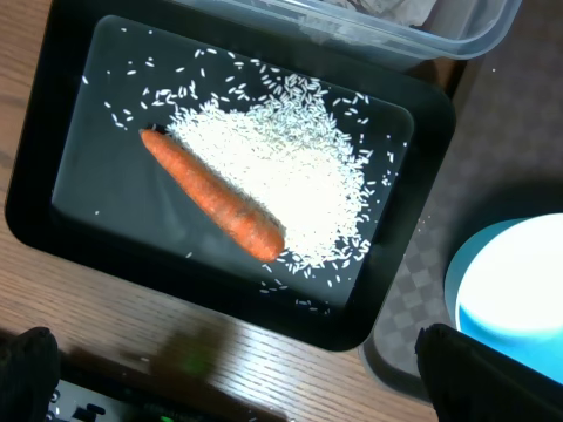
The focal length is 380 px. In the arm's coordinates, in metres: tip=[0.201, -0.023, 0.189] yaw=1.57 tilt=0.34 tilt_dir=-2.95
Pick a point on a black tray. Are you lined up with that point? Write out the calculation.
Black tray: at (56, 223)
Going straight down, the gripper lands at: (250, 231)
Gap right in the picture ~ -0.156 m
Gap up in the picture ~ -0.002 m
Picture right, in the arm's axes = (cos(yaw), sin(yaw)) = (cos(1.57), sin(1.57)) = (0.001, 1.000)
Picture up, in the arm's axes = (-sin(yaw), cos(yaw)) = (-1.000, 0.001)
Move = gap right * picture right + gap up * picture up = -0.156 * (0.001, 1.000) + (-0.002) * (-1.000, 0.001) = (0.002, -0.156) m
Target = tip + move = (0.201, -0.023) + (0.002, -0.156) = (0.203, -0.179) m
Length of the move = sqrt(0.002**2 + (-0.156)**2) = 0.156 m
Lined up (within 0.02 m)? 0.156 >= 0.02, so no
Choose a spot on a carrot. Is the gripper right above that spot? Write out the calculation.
Carrot: at (238, 217)
Going straight down, the gripper lands at: (250, 231)
Gap right in the picture ~ -0.009 m
Gap up in the picture ~ 0.009 m
Picture right, in the arm's axes = (cos(yaw), sin(yaw)) = (cos(1.57), sin(1.57)) = (0.001, 1.000)
Picture up, in the arm's axes = (-sin(yaw), cos(yaw)) = (-1.000, 0.001)
Move = gap right * picture right + gap up * picture up = -0.009 * (0.001, 1.000) + 0.009 * (-1.000, 0.001) = (-0.009, -0.009) m
Target = tip + move = (0.201, -0.023) + (-0.009, -0.009) = (0.192, -0.032) m
Length of the move = sqrt((-0.009)**2 + (-0.009)**2) = 0.013 m
Lined up (within 0.02 m)? 0.013 < 0.02, so yes
